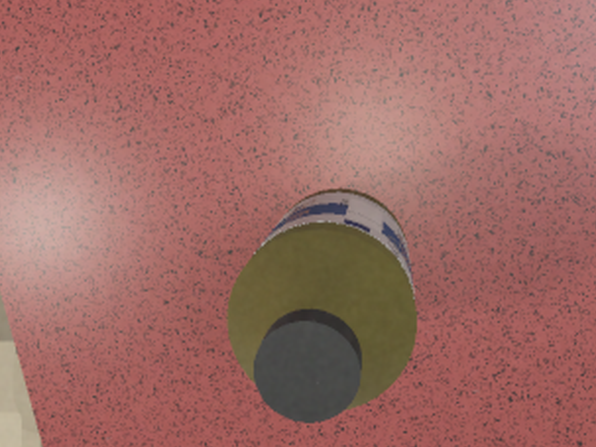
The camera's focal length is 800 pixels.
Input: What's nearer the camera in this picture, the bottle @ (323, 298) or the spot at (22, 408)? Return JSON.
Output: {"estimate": "bottle @ (323, 298)"}
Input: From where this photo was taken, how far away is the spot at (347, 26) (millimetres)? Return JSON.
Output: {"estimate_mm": 361}
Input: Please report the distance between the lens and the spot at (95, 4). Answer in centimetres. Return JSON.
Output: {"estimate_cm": 37.1}
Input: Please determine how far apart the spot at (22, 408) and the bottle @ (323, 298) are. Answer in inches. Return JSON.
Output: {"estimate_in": 9.5}
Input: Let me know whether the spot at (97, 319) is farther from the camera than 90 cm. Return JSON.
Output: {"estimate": false}
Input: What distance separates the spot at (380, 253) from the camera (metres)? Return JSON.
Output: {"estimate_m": 0.263}
